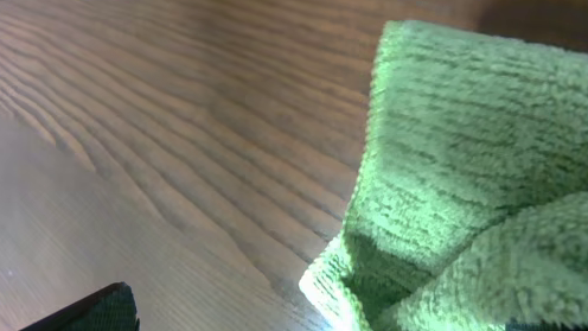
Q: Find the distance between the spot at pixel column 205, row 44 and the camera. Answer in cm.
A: approx. 20.6 centimetres
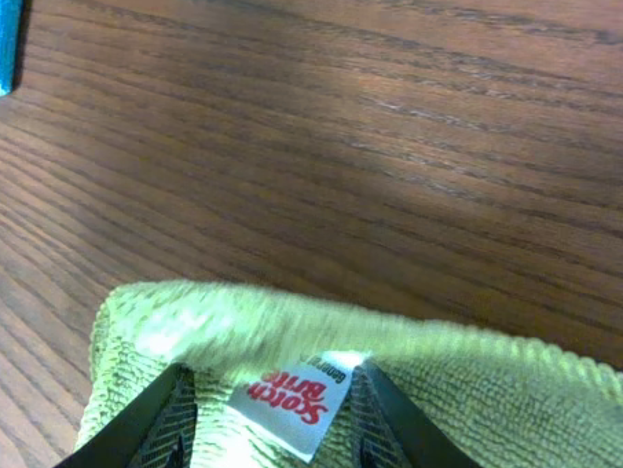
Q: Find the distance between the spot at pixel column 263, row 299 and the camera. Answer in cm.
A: approx. 10.8 centimetres
